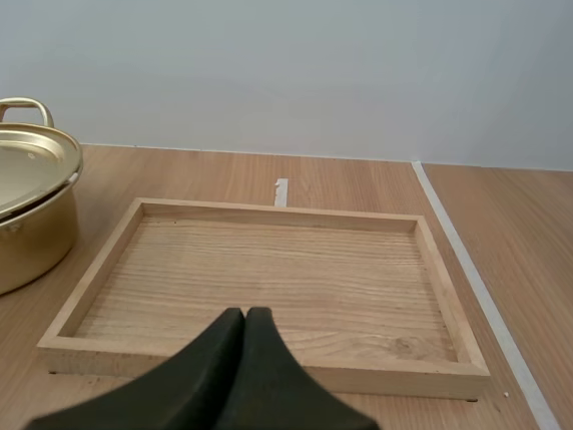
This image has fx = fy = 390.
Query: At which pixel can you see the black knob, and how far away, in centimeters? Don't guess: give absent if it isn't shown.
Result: absent
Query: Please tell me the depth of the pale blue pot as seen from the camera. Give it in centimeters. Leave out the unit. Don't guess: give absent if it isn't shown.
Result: absent
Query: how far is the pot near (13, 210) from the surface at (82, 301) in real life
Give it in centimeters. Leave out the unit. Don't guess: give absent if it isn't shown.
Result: 7.1
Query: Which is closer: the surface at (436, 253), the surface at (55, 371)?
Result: surface at (55, 371)
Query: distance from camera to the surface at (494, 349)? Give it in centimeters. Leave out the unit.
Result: 26.0
